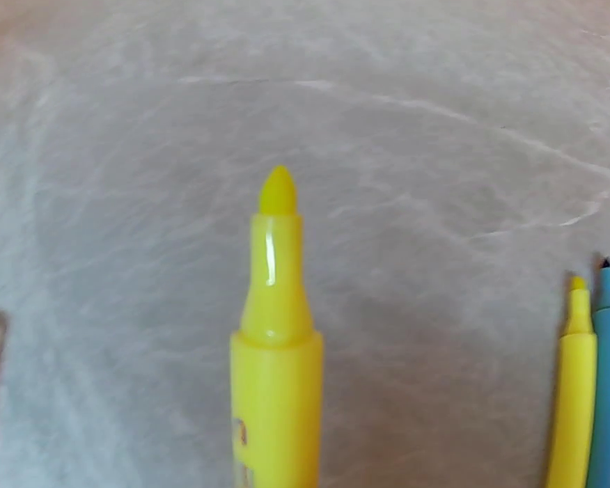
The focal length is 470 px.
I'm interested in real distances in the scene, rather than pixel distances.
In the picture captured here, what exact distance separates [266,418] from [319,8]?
239 mm

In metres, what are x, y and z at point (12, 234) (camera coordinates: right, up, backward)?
(-0.133, 0.007, -0.184)

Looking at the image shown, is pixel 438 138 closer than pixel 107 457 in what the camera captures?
No

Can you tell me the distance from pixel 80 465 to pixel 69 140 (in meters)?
0.152

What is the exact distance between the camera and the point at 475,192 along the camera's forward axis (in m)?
0.192

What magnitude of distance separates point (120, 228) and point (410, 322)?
12.1 cm

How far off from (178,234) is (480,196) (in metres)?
0.127

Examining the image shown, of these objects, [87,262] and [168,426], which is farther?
[87,262]

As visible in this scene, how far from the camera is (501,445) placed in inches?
5.82

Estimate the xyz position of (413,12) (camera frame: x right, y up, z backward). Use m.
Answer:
(0.067, 0.138, -0.246)

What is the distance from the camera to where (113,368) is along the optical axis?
15.9 centimetres

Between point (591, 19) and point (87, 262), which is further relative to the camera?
point (591, 19)

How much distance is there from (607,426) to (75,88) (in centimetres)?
29.4

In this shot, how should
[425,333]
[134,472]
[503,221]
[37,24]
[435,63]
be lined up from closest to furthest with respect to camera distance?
1. [134,472]
2. [425,333]
3. [503,221]
4. [435,63]
5. [37,24]

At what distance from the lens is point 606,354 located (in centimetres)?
14.9

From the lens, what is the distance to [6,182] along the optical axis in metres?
0.197

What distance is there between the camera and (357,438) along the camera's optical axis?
0.150 m

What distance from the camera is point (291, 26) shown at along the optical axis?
238 mm

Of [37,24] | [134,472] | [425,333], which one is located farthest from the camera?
[37,24]

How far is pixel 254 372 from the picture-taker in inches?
2.92

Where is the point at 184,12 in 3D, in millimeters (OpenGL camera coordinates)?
(-68, 140, -247)

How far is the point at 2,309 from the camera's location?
0.169 meters
